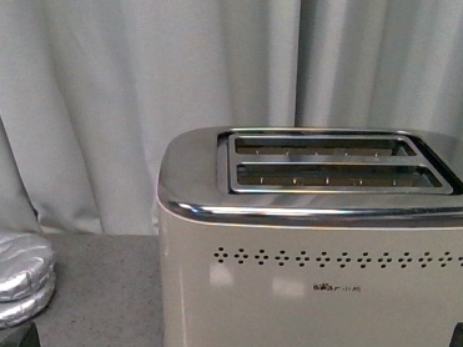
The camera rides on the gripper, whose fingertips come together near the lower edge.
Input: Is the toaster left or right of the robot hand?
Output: right
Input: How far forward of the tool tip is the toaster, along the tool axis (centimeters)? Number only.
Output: 19.3
